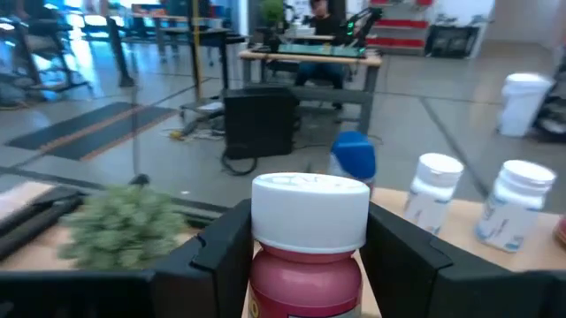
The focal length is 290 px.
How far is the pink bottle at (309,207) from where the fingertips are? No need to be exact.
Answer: About 3 cm straight-line.
